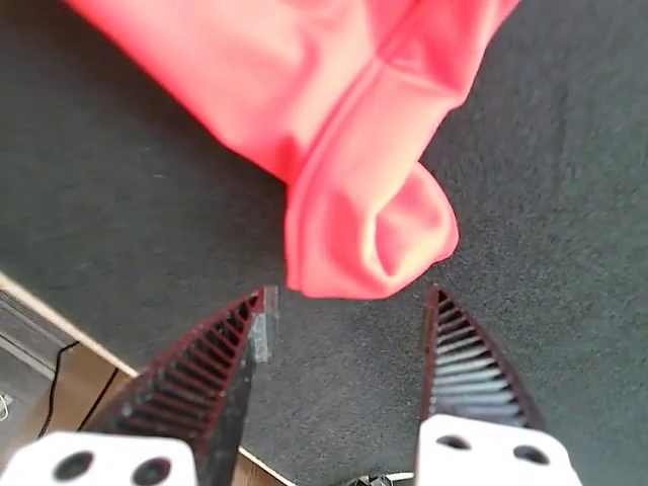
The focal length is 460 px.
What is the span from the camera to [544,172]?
171 mm

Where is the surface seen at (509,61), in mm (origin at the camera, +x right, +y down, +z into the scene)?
(66, -59, 156)

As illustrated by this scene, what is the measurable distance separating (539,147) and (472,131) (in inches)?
1.00

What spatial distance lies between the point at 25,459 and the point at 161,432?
2.1cm

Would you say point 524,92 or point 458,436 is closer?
point 458,436

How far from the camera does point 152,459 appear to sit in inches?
2.79

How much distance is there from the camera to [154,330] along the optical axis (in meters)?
0.227

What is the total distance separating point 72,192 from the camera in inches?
7.73

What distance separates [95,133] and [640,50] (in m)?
0.199

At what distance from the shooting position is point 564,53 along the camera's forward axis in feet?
0.506

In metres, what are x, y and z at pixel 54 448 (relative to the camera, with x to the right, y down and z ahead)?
(-0.040, 0.033, 0.072)

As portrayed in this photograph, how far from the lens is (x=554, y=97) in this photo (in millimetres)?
160

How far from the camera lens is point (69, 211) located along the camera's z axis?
200 millimetres

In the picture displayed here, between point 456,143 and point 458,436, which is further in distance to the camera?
point 456,143

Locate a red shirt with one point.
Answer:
(335, 122)

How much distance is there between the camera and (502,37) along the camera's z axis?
0.502 ft
